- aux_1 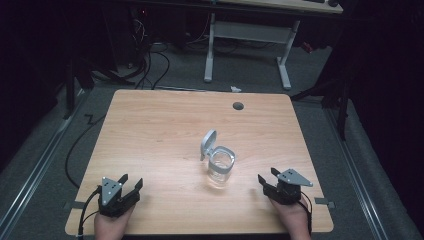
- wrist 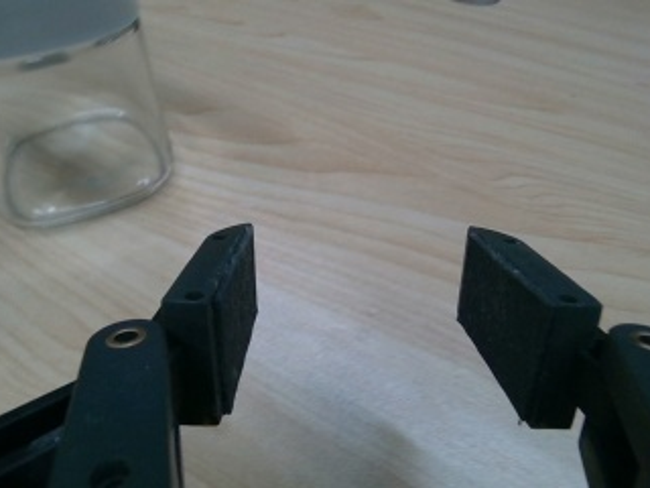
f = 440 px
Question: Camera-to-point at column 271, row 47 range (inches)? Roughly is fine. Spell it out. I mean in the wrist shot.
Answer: eleven inches

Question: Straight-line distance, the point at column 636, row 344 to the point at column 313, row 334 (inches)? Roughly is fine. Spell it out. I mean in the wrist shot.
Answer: four inches

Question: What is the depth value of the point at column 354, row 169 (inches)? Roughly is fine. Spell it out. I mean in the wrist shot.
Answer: eight inches

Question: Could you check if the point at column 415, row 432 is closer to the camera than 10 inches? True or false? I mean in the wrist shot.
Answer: true

